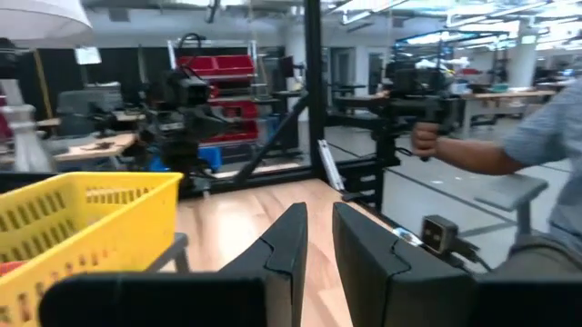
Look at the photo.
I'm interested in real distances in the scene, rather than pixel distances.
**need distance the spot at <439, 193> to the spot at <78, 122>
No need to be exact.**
10 feet

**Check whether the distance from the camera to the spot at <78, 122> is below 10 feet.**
yes

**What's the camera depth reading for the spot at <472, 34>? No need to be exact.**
15 feet

